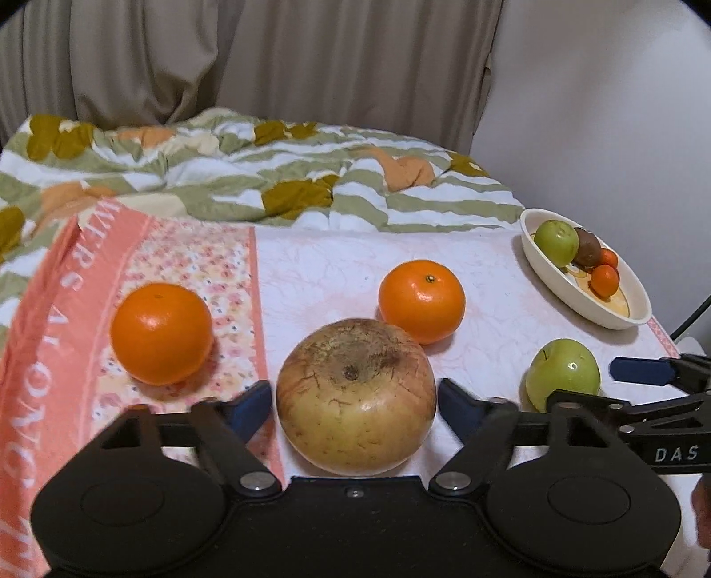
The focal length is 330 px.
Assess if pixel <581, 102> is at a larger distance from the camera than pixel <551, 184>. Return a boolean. false
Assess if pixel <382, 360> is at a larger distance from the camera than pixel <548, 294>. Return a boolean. false
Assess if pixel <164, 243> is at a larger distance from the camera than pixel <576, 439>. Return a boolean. true
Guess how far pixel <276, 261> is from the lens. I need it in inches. 10.0
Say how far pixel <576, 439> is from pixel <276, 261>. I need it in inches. 9.1
